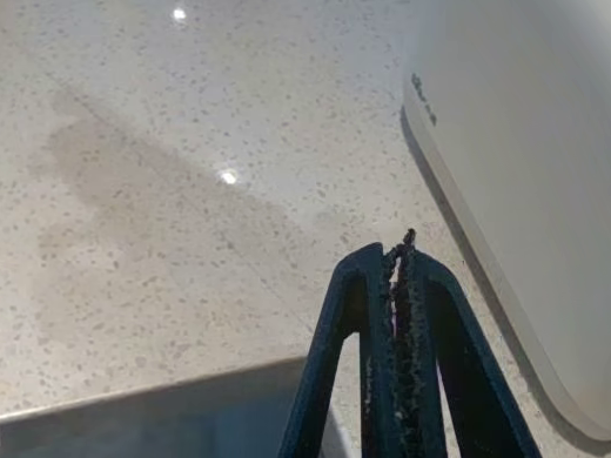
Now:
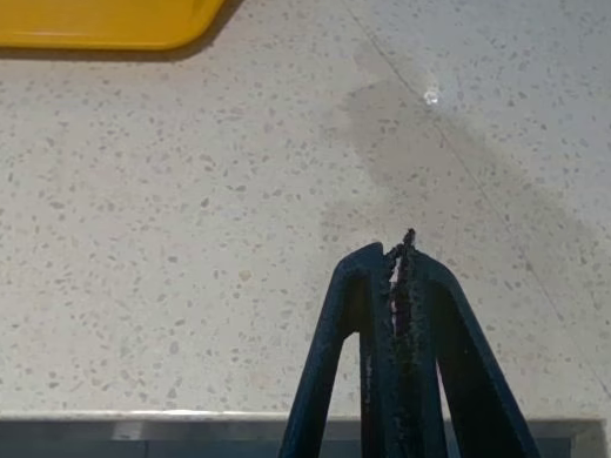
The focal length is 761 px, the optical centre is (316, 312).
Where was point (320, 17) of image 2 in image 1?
[15, 77]
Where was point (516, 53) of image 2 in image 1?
[195, 80]
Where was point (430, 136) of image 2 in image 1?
[129, 158]
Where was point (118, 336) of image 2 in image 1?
out of view
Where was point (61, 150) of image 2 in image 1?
out of view
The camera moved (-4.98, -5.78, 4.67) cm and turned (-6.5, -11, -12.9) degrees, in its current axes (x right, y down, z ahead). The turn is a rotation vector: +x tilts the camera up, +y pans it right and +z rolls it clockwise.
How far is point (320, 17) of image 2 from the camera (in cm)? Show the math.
In image 1: (15, 77)
Lens distortion: small
Without the rotation = (15, 77) rotated by (6.5, 11, 12.9) degrees = (231, -53)
Shift in x = 231 - 320 = -89 px
Pixels from centre = 231 - 316 = -85 px
Depth = (focal length × move right - pixels from centre × move ahead) / shift = (761 × (-4.98) - (-85) × 4.67) / (-89) = (-3789.78 - (-396.95)) / (-89) = -3392.83 / (-89) = 38.1 cm
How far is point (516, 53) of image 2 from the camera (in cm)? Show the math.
In image 1: (195, 80)
Lens distortion: small
Without the rotation = (195, 80) rotated by (6.5, 11, 12.9) degrees = (406, -22)
Shift in x = 406 - 516 = -110 px
Pixels from centre = 406 - 316 = 90 px
Depth = (focal length × move right - pixels from centre × move ahead) / shift = (761 × (-4.98) - 90 × 4.67) / (-110) = (-3789.78 - 420.3) / (-110) = -4210.08 / (-110) = 38.3 cm
